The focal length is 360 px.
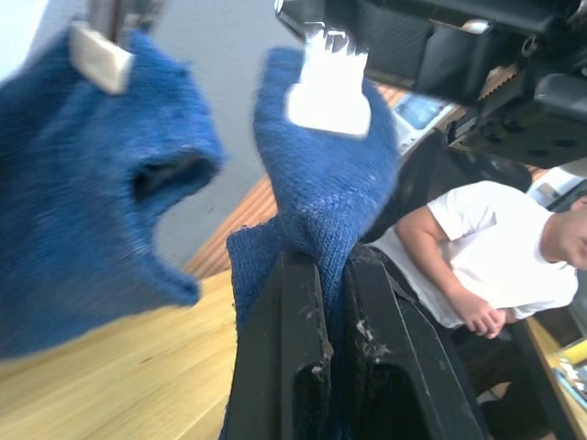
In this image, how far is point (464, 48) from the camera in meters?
0.117

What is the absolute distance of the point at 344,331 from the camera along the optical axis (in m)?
0.070

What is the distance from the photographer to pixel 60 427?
20.2 centimetres

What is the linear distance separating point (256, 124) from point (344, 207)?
38 mm

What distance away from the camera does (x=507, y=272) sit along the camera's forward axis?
957mm

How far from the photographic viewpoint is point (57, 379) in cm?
21.7

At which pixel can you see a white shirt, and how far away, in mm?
[487, 267], 956 mm

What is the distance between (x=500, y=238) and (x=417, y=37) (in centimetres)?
97.8

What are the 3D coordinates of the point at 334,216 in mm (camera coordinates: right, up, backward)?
(9, 0, -78)

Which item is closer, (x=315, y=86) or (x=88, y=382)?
(x=315, y=86)

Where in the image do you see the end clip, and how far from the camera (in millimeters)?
[326, 86], 107 millimeters

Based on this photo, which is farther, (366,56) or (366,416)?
(366,56)

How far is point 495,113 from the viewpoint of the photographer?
10.5 centimetres

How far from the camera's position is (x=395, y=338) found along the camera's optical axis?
2.38 inches

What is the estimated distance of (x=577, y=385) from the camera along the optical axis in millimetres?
943

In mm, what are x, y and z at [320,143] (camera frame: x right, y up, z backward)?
(8, 19, -92)

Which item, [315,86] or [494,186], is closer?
[315,86]

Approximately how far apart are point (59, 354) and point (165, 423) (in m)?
0.083

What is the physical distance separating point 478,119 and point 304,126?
0.060 meters
